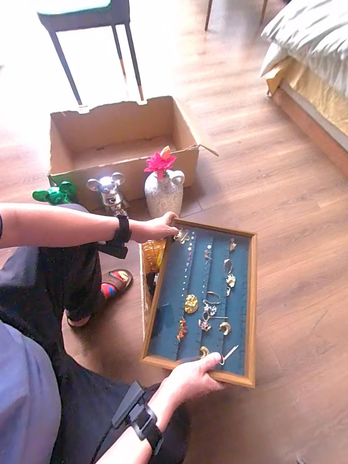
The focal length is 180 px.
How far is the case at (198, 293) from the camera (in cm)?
46.8
